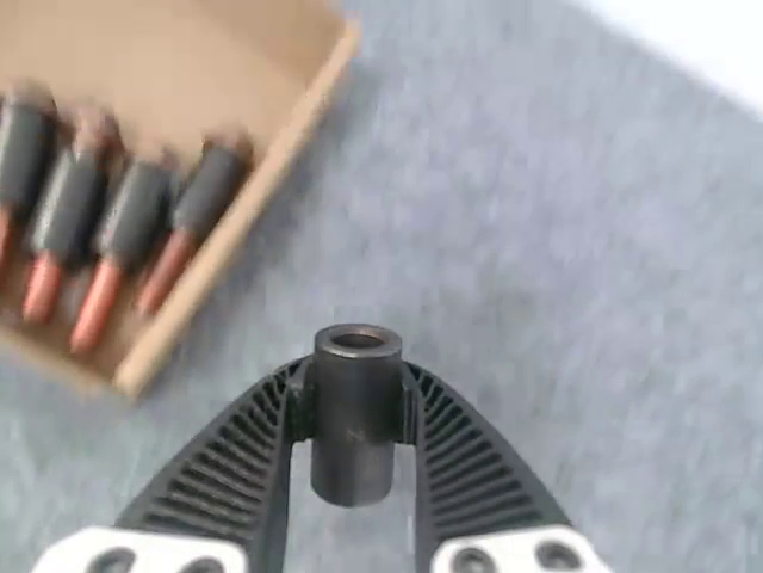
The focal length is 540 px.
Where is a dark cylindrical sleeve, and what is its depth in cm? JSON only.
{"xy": [354, 407], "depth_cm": 10.9}
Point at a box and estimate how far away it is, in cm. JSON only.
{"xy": [244, 203], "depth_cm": 18.0}
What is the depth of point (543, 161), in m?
0.287
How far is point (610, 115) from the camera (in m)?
0.319
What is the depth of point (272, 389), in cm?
11.2
